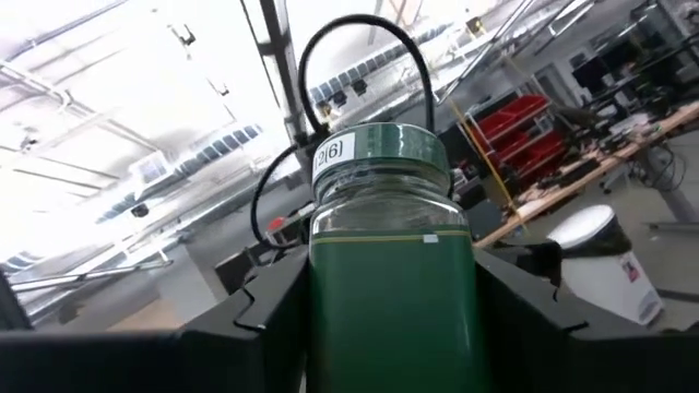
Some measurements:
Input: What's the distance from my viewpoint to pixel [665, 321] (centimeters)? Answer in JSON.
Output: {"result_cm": 187.2}
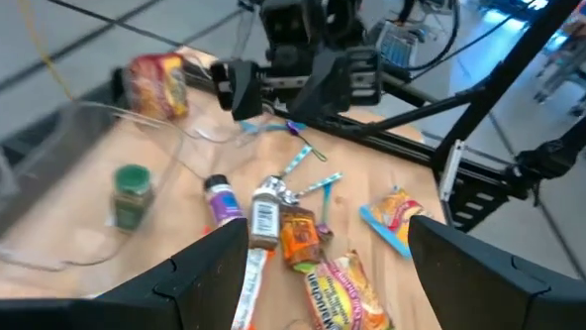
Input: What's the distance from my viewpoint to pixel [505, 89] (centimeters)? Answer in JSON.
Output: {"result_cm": 66.7}
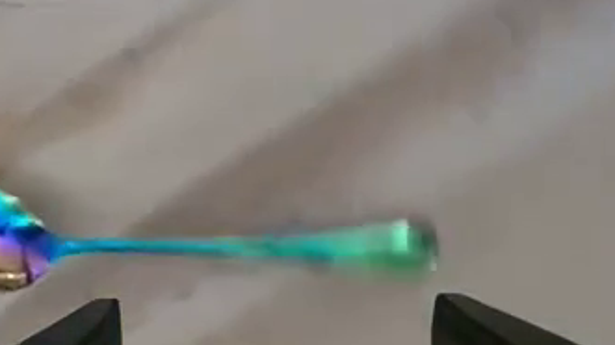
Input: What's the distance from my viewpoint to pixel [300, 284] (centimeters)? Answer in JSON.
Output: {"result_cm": 20.3}
